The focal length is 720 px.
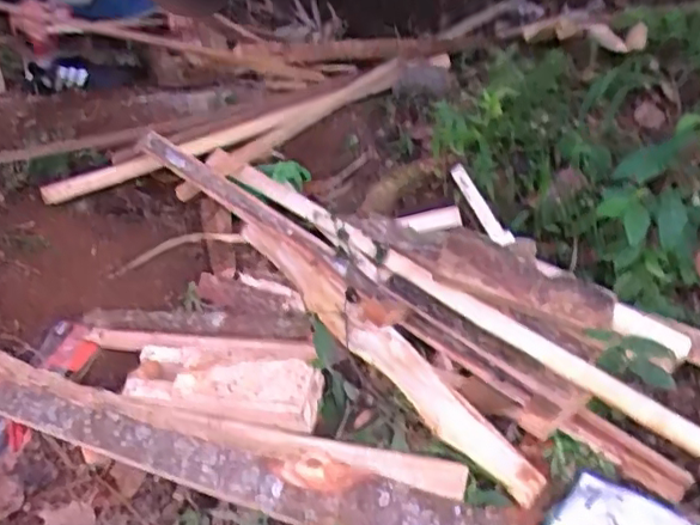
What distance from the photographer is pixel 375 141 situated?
153.2 cm

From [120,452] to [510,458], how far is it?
49.1 centimetres

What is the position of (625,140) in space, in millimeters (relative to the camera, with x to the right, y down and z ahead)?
(543, -241, 1407)

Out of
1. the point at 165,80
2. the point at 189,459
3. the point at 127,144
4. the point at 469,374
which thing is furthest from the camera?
the point at 165,80

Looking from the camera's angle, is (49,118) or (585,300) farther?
(49,118)

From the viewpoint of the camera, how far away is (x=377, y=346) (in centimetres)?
103.0

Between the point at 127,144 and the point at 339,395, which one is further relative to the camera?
the point at 127,144

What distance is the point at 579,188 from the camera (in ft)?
3.92

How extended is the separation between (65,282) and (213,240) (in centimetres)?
25.2

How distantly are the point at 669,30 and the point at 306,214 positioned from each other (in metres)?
1.21

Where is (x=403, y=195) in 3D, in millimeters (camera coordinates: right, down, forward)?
(101, -125, 1338)

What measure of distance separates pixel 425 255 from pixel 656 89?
2.438 feet

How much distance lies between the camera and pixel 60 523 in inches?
34.00

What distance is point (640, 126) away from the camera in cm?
142.8

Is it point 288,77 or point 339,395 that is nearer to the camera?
point 339,395

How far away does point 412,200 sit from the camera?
4.261 ft

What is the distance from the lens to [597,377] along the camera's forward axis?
0.82 meters

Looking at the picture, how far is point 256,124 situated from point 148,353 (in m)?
0.66

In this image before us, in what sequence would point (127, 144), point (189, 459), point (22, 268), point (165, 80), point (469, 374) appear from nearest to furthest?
point (189, 459) → point (469, 374) → point (22, 268) → point (127, 144) → point (165, 80)

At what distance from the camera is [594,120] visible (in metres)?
1.39

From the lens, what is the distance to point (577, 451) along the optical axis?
883mm

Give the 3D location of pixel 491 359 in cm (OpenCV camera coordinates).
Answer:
(18.9, 13.0, 95.5)

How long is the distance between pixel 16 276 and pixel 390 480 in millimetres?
713
